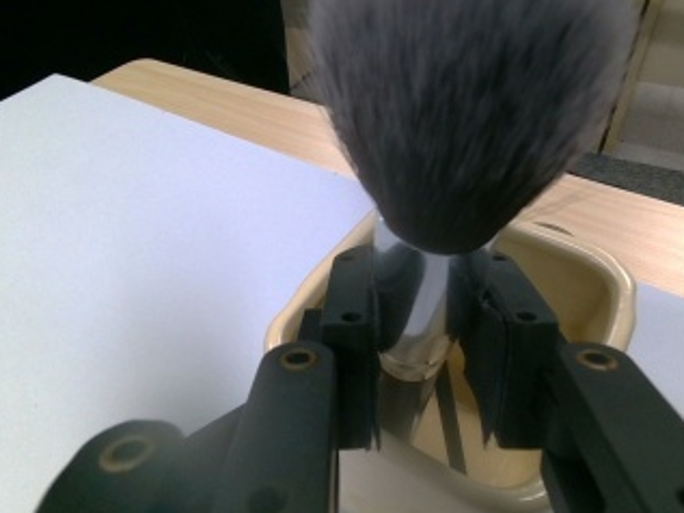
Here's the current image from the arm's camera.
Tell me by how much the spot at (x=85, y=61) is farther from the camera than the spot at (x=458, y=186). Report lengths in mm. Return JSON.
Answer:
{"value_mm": 860}
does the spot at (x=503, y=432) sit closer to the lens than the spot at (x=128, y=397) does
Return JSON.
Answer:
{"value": true}
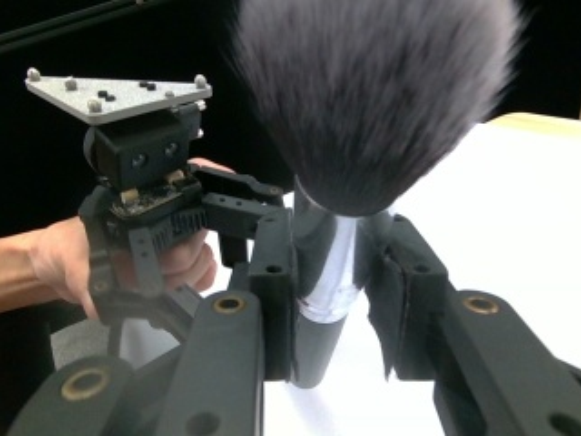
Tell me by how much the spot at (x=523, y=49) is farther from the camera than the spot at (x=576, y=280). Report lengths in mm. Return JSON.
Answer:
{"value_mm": 770}
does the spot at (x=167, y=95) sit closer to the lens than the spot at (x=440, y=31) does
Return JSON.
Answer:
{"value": false}
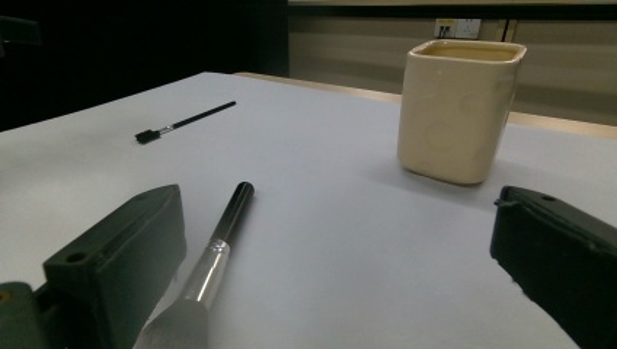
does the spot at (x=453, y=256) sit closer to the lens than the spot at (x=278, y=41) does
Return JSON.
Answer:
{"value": true}
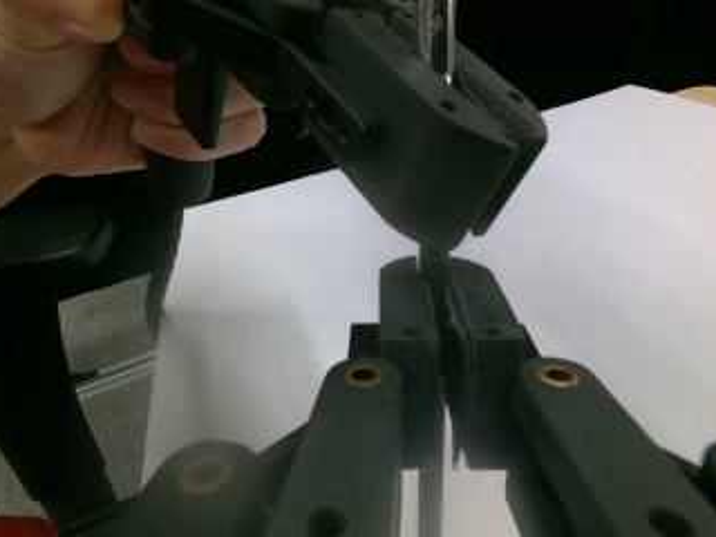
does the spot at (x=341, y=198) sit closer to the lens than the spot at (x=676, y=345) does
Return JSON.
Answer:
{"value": false}
